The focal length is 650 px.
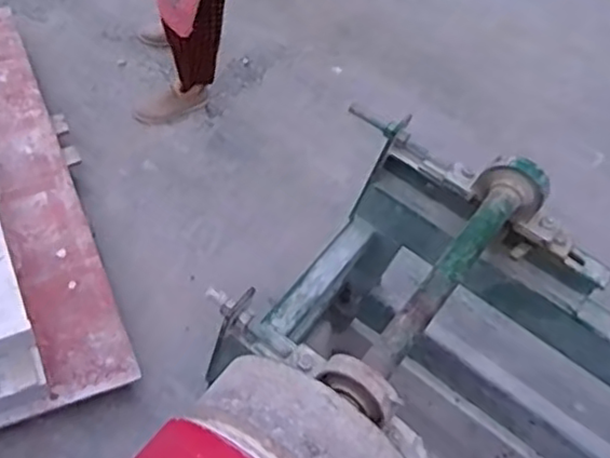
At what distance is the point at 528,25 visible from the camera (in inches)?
93.71

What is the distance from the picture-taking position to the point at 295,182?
1.79 m

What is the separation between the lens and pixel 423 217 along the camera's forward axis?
3.868ft

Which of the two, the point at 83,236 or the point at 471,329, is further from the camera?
the point at 471,329

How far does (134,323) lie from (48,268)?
0.24 metres

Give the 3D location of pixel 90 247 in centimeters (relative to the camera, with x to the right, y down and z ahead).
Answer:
(-49.2, 4.4, 143.9)

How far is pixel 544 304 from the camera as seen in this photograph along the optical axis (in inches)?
45.39

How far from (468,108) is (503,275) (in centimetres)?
99.3

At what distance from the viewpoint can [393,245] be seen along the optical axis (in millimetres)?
1290

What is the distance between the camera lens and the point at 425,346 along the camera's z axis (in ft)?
4.44

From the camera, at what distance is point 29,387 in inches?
46.02

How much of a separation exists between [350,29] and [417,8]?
28.4 centimetres

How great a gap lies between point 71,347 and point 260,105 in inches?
36.58

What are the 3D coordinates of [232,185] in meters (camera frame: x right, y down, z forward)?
(-0.198, -0.117, 1.749)

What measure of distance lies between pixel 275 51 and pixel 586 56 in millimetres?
1001

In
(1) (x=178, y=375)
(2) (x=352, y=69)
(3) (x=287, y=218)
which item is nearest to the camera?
(1) (x=178, y=375)

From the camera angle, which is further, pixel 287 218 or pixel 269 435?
pixel 287 218

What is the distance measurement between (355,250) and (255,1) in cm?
123.5

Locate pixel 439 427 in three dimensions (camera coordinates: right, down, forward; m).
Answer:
(0.279, 0.431, 1.532)

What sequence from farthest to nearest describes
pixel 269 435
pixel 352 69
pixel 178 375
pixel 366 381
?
pixel 352 69 → pixel 178 375 → pixel 366 381 → pixel 269 435

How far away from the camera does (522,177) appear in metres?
1.03

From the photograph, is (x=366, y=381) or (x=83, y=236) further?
(x=83, y=236)

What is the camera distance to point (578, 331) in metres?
1.15
